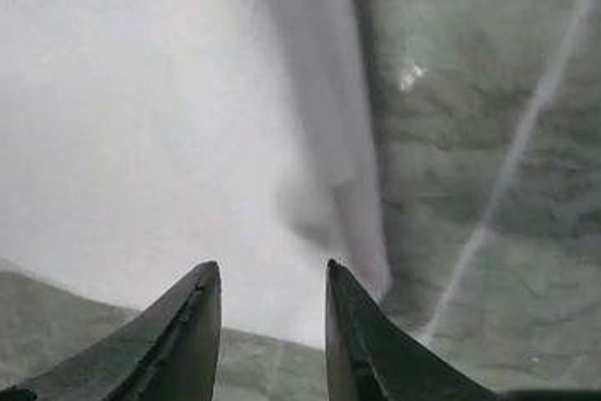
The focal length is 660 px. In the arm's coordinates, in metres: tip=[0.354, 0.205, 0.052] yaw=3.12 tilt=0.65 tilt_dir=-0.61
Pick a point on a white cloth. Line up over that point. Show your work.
White cloth: pixel (73, 7)
Where the gripper would land: (341, 216)
Gap right in the picture ≈ -0.078 m
Gap up in the picture ≈ 0.046 m
Picture right, in the arm's axes = (cos(yaw), sin(yaw)) = (cos(3.12), sin(3.12)) = (-1.000, 0.022)
Picture up, in the arm's axes = (-sin(yaw), cos(yaw)) = (-0.022, -1.000)
Move = gap right × picture right + gap up × picture up = -0.078 × (-1.000, 0.022) + 0.046 × (-0.022, -1.000) = (0.077, -0.048) m
New position = tip + move = (0.354, 0.205) + (0.077, -0.048) = (0.431, 0.157) m
Length of the move = √(0.077² + (-0.048)²) = 0.091 m
Lined up already (within 0.02 m)? 0.091 ≥ 0.02, so no
